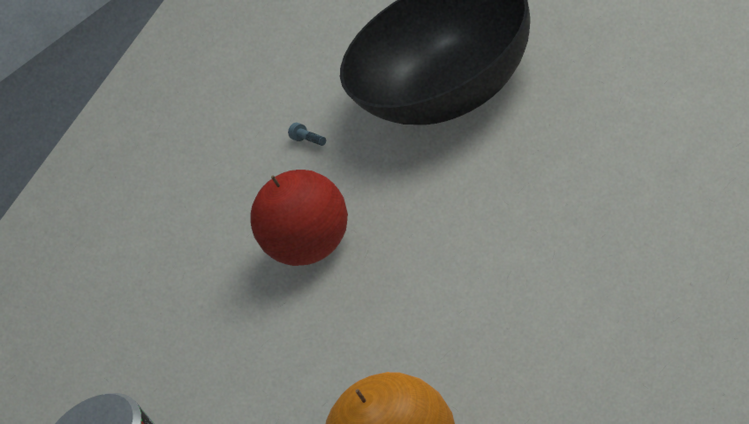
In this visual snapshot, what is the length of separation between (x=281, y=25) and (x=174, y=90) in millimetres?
122

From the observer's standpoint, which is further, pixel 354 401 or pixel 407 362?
pixel 407 362

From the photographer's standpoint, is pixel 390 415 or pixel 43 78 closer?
pixel 390 415

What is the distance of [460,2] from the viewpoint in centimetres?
121.8

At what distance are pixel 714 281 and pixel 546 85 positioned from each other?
281 millimetres

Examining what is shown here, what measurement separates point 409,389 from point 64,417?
1.013 feet

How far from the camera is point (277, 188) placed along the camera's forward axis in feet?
3.519

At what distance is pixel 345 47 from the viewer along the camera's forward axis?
1.313 metres

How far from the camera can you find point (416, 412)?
2.790 feet

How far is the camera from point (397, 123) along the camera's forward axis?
1149 mm

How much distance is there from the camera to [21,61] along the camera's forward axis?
10.929 feet

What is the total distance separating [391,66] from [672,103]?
0.873 feet

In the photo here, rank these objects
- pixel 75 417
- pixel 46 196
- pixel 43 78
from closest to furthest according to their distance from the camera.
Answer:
pixel 75 417, pixel 46 196, pixel 43 78

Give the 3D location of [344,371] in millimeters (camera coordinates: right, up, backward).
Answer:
(-21, -111, -1001)

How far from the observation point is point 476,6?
121.1 centimetres

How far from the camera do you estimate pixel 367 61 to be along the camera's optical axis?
1.212 metres

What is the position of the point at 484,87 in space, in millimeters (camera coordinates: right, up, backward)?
(85, 96, -1104)

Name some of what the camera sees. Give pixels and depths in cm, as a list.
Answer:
- bowl (435, 57): 122.4 cm
